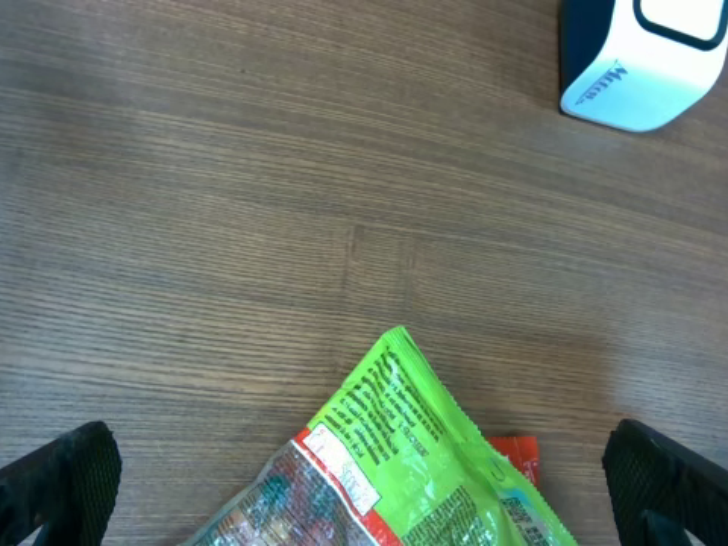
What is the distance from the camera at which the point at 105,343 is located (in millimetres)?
223

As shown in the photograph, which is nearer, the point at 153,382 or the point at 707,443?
the point at 153,382

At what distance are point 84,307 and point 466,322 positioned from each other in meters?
0.195

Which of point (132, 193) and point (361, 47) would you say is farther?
point (361, 47)

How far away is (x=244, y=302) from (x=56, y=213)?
9.5 centimetres

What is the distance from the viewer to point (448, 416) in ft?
0.764

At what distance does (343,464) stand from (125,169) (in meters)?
0.175

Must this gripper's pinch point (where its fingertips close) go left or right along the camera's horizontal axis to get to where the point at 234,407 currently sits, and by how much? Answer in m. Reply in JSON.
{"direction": "left", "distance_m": 0.061}

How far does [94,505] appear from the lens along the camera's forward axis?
0.288ft

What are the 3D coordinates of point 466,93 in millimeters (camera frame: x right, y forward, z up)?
(66, 315, 115)

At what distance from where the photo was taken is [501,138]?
0.316 m

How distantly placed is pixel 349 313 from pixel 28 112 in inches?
7.20

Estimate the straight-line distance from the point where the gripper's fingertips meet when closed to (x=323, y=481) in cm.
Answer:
13.1

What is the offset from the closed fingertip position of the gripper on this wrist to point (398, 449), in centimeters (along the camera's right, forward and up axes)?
(1.6, 13.3, -4.8)

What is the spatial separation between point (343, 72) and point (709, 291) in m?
0.295

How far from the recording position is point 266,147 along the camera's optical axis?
0.266 meters

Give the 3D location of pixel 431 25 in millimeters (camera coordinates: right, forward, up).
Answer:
(44, 317, 160)

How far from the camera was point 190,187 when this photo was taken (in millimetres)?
249

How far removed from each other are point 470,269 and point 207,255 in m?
0.148

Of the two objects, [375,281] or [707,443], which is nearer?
[375,281]

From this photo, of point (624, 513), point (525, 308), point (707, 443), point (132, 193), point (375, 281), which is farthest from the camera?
point (707, 443)

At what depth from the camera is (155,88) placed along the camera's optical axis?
0.833 ft

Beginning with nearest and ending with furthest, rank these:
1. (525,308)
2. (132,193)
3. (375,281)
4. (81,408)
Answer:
(81,408) → (132,193) → (375,281) → (525,308)

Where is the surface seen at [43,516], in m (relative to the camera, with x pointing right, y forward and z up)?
(-0.049, 0.075, -0.037)

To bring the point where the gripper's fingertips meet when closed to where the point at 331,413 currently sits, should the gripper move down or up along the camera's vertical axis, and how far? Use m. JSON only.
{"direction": "down", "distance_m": 0.029}

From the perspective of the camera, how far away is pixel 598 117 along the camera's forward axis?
0.335 m

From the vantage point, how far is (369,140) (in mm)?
286
